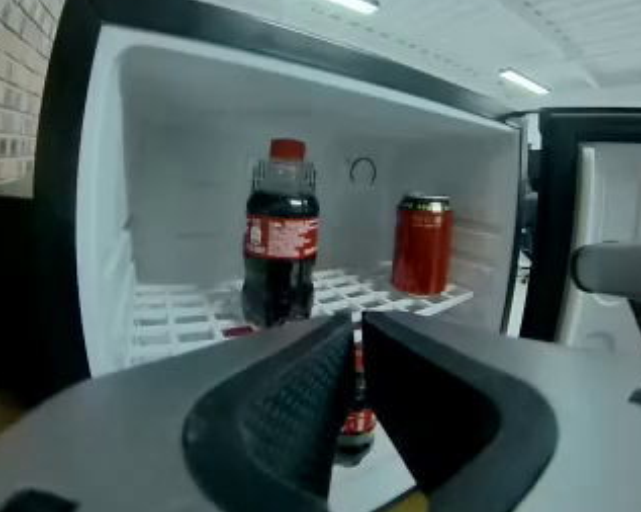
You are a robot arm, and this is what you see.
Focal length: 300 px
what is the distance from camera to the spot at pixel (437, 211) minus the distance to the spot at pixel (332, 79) Around 14.8 cm
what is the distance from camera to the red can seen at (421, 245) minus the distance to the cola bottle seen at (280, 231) Around 8.9 cm
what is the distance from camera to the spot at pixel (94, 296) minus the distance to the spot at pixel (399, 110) Around -7.2 cm
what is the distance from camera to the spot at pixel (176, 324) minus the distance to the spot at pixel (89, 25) Around 16.5 cm
